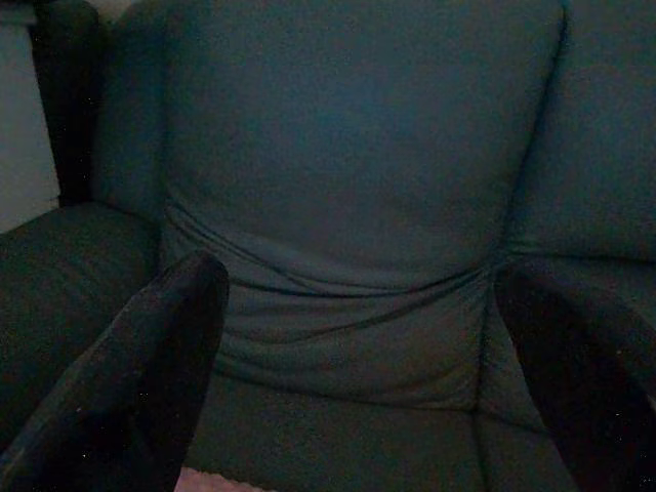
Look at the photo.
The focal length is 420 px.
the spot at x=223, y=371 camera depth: 21.1 inches
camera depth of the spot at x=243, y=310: 20.8 inches
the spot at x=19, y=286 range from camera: 18.9 inches
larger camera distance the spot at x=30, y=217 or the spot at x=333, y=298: the spot at x=30, y=217
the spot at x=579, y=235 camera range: 20.7 inches
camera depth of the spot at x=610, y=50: 18.2 inches
